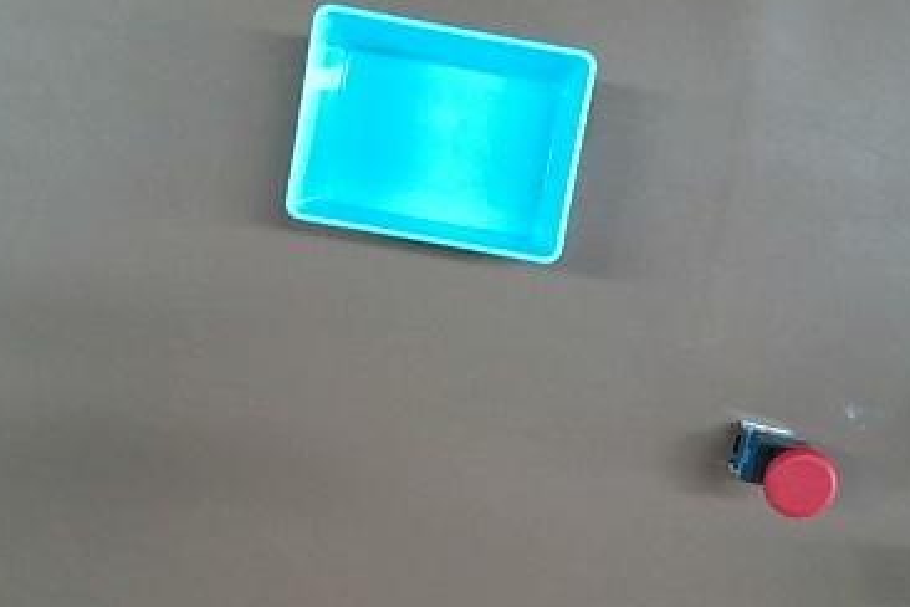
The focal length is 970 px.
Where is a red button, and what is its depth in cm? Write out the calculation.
Location: (804, 481)
Edges: (764, 483), (836, 483)
Span in the image = 836 - 764 = 72 px
Physical span ≈ 3.8 cm
Depth = focal length * physical span / span in the image = 970 * 3.8 / 72 = 51.2 cm
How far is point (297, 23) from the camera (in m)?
0.547
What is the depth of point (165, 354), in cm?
57.5
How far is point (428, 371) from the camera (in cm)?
57.7
